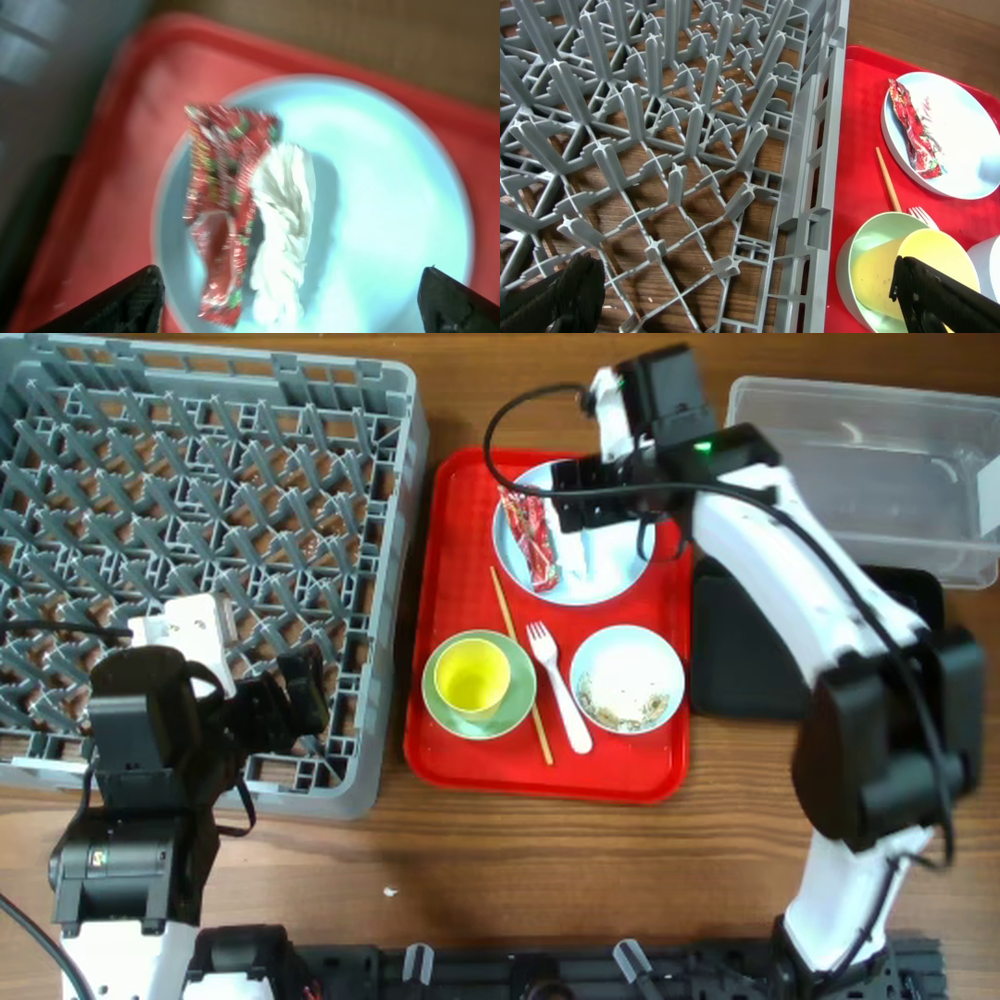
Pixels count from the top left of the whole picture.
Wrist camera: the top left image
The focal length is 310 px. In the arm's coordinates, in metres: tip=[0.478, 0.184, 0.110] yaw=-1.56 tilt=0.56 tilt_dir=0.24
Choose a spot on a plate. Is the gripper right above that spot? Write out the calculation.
Plate: pixel (397, 189)
Where the gripper would land: (313, 241)
Gap right in the picture: about 0.053 m
Gap up in the picture: about 0.033 m
Picture right, in the arm's axes = (cos(yaw), sin(yaw)) = (cos(-1.56), sin(-1.56)) = (0.011, -1.000)
Picture up, in the arm's axes = (-sin(yaw), cos(yaw)) = (1.000, 0.011)
Move = gap right * picture right + gap up * picture up = 0.053 * (0.011, -1.000) + 0.033 * (1.000, 0.011) = (0.034, -0.053) m
New position = tip + move = (0.478, 0.184) + (0.034, -0.053) = (0.512, 0.131) m
Distance to move = sqrt(0.034^2 + (-0.053)^2) = 0.063 m
Lined up (within 0.02 m)? 0.063 >= 0.02, so no
